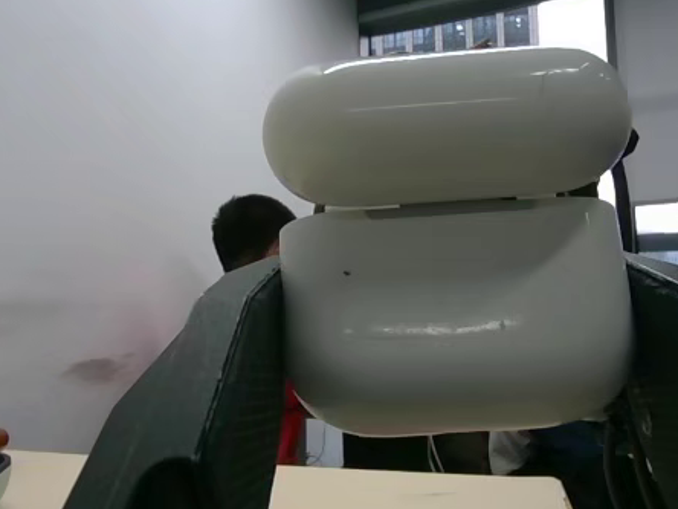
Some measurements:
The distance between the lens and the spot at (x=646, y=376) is 8.1 cm.
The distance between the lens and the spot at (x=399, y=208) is 9.1 cm.
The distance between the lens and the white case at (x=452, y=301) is 8.7 cm.
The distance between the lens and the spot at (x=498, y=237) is 8.7 cm.
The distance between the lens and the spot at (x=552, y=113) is 7.6 cm.
